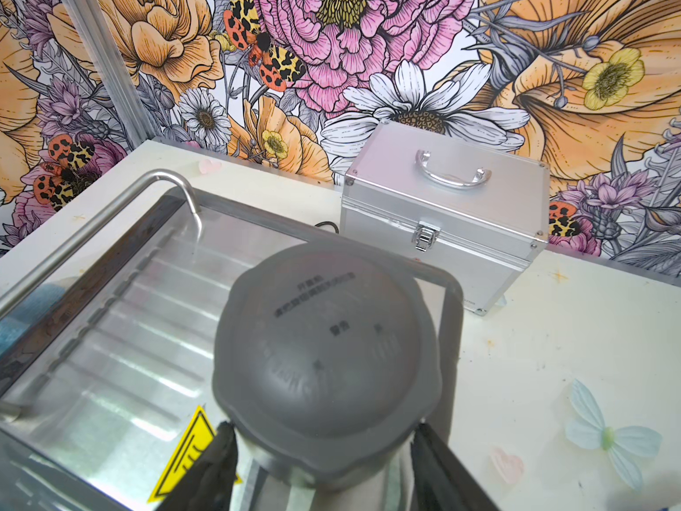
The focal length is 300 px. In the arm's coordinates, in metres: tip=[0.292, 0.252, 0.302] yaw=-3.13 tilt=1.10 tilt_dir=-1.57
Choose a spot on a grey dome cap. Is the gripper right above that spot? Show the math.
Grey dome cap: pixel (321, 356)
Spot straight below the gripper: (322, 484)
Error right in the image ≈ -0.002 m
Error up in the image ≈ 0.017 m
Image right, in the arm's axes = (cos(yaw), sin(yaw)) = (cos(-3.13), sin(-3.13)) = (-1.000, -0.012)
Image up, in the arm's axes = (-sin(yaw), cos(yaw)) = (0.012, -1.000)
Move = error right * image right + error up * image up = -0.002 * (-1.000, -0.012) + 0.017 * (0.012, -1.000) = (0.002, -0.017) m
New position = tip + move = (0.292, 0.252) + (0.002, -0.017) = (0.294, 0.235) m
Distance to move = sqrt(0.002^2 + (-0.017)^2) = 0.017 m
Lined up (within 0.02 m)? 0.017 < 0.02, so yes
